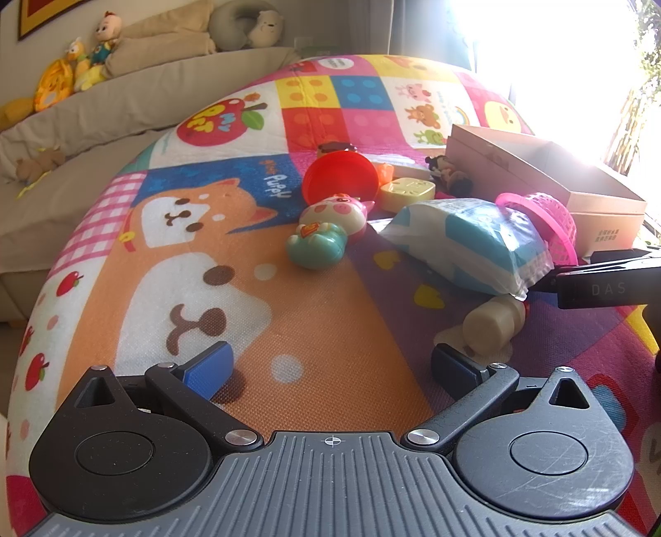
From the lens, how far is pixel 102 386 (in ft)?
0.24

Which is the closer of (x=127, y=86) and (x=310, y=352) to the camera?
(x=310, y=352)

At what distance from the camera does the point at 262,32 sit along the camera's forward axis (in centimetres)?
91.6

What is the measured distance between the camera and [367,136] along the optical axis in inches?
17.61

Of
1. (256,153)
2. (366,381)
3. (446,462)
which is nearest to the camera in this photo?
(446,462)

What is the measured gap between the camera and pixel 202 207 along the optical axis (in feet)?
0.92

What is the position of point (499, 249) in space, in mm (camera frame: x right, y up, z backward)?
(86, 12, -141)

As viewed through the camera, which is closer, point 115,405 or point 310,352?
point 115,405

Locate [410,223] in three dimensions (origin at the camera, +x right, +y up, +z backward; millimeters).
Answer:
(49, 30, -184)

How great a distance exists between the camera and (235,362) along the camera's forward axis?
14.8cm

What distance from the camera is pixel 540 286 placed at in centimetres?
15.8

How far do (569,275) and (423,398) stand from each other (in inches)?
4.52

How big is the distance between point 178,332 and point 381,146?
0.40 meters

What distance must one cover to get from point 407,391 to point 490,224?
97 mm

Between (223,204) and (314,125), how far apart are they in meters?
0.23

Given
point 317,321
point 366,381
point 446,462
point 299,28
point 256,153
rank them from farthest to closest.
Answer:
point 299,28 → point 256,153 → point 317,321 → point 366,381 → point 446,462

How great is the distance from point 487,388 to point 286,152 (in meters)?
0.40

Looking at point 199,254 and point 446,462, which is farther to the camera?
point 199,254

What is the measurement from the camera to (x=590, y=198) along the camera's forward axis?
0.611ft

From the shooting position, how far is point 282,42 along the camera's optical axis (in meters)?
1.05

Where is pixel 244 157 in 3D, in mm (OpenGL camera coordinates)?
(-117, 155, -385)

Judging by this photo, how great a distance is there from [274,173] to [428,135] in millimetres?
297

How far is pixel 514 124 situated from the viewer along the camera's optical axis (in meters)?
0.55
